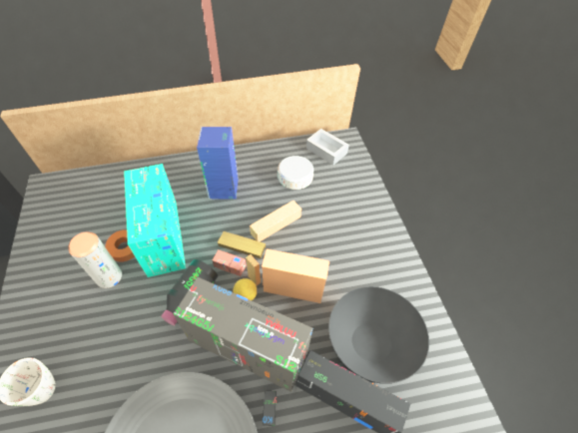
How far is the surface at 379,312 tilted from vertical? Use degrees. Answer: 50 deg
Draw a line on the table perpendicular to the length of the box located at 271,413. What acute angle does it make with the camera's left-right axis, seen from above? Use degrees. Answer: 0 deg
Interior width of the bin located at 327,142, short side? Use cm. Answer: 4.1 cm
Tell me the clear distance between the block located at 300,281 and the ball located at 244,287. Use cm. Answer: 1.4 cm
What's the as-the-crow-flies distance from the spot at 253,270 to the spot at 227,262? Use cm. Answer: 7.0 cm
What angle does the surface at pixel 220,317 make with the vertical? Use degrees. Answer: 90 deg
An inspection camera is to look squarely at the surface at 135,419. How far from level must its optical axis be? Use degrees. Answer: 63 deg
